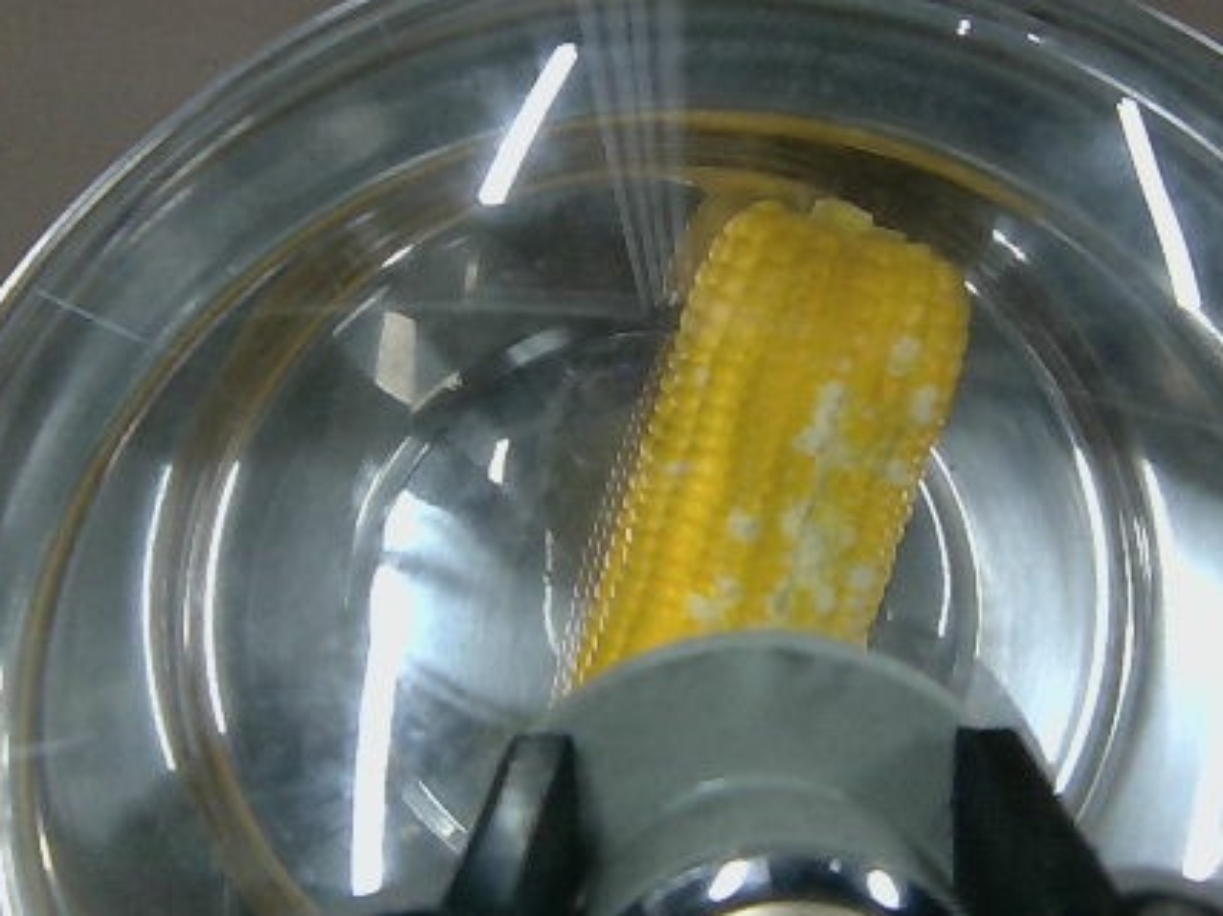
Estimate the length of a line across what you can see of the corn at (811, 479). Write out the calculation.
Physical size ≈ 5.1 cm
Edge pixels: (644, 419), (909, 514)
Apparent size = sqrt((909 - 644)^2 + (514 - 419)^2) = 282 px
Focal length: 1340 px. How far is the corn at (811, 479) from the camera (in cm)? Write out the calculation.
Distance from the camera = focal length * physical size / apparent size = 1340 * 5.1 / 282 = 24.2 cm
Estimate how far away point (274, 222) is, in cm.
19.3
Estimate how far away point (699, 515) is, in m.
0.23
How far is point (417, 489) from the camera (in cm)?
27.8
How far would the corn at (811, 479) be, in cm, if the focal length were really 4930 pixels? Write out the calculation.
Distance from the camera = focal length * physical size / apparent size = 4930 * 5.1 / 282 = 89.2 cm
